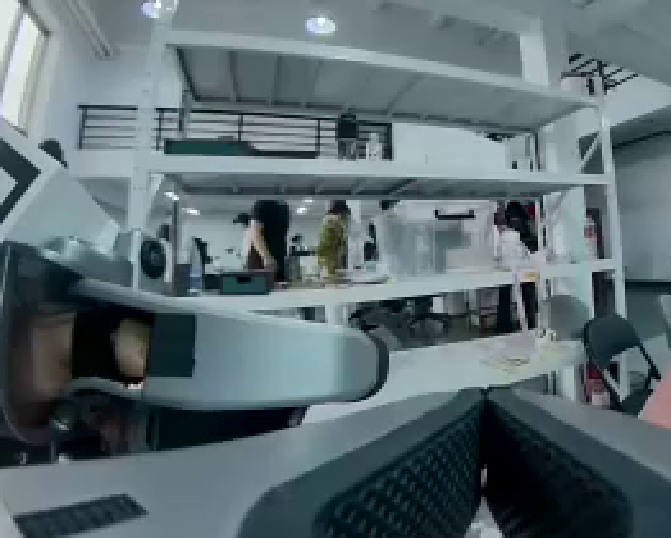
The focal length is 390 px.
Operator: Quick one: depth of the spot at pixel <177, 19>?
A: 10 feet B: 6 feet
Robot: A
Operator: From where this photo was taken, how far away is the spot at pixel <446, 190>? No need to be exact.
Robot: 6 feet
Operator: From the camera, how far is the spot at pixel <564, 52>?
A: 3 feet B: 4 feet C: 6 feet
Robot: C
Operator: How far into the scene is the spot at pixel <574, 393>, counting from the camera?
A: 6 feet B: 2 feet C: 3 feet D: 1 foot
Robot: A
Operator: Please report the distance between the lens and the spot at pixel <152, 57>.
A: 4 feet B: 14 feet C: 2 feet D: 8 feet
Robot: A
Operator: what depth is the spot at pixel <469, 326> at
A: 26 feet B: 13 feet
Robot: B
Operator: What distance separates the spot at pixel <533, 106> from the camera?
A: 5 feet B: 8 feet C: 4 feet D: 3 feet
Robot: A
